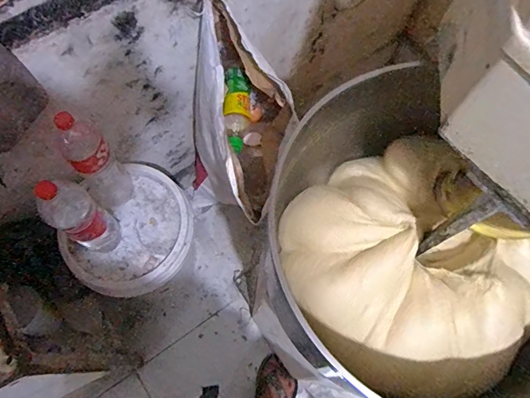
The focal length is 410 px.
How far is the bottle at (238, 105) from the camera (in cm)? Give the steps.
Opposite edges: (235, 67), (238, 153)
Real span ≈ 16.4 cm
Apparent span = sqrt((238 - 235)^2 + (153 - 67)^2) = 86 px
Distance from the camera = focal length * real span / apparent span = 410 * 16.4 / 86 = 78.2 cm
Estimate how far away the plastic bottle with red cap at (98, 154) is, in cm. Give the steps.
Opposite edges: (56, 112), (124, 203)
Real span ≈ 23.8 cm
Apparent span = sqrt((124 - 56)^2 + (203 - 112)^2) = 114 px
Distance from the camera = focal length * real span / apparent span = 410 * 23.8 / 114 = 85.6 cm
